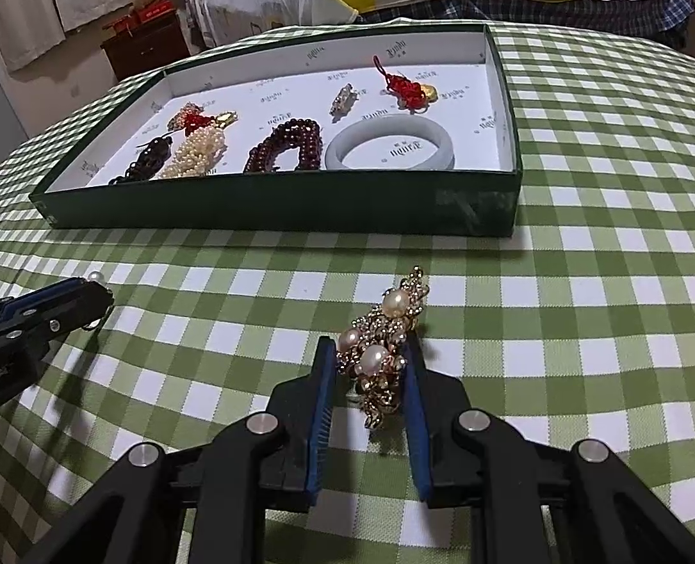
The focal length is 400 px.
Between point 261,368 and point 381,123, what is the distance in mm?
157

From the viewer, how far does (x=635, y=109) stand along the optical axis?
0.205 meters

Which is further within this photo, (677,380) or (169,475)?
(677,380)

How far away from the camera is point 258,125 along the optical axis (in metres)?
0.267

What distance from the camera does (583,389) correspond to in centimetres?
11.1

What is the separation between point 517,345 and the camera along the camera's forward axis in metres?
0.127

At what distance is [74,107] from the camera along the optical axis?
1919 mm

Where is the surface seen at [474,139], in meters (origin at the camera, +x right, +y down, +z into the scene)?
(0.072, -0.080, 0.204)

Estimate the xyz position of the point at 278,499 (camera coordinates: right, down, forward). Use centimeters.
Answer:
(-1.3, 4.2, 6.6)

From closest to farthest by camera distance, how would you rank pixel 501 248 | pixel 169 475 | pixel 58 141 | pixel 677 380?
1. pixel 169 475
2. pixel 677 380
3. pixel 501 248
4. pixel 58 141

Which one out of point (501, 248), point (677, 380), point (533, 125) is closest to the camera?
point (677, 380)

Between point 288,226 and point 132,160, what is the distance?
0.197 m

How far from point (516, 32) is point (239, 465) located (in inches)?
16.15

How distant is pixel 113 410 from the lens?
0.140 metres

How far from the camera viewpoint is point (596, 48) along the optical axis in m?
0.276

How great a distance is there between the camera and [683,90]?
21.8 cm

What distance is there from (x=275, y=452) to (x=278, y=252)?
11.7 centimetres

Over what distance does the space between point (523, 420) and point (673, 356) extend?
6.6 centimetres

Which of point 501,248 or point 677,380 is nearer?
point 677,380

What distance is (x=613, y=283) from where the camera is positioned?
13.2 centimetres

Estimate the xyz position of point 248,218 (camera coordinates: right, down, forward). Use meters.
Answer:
(-0.049, -0.030, 0.186)

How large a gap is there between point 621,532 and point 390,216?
5.58 inches

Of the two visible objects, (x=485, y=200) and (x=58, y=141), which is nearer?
(x=485, y=200)
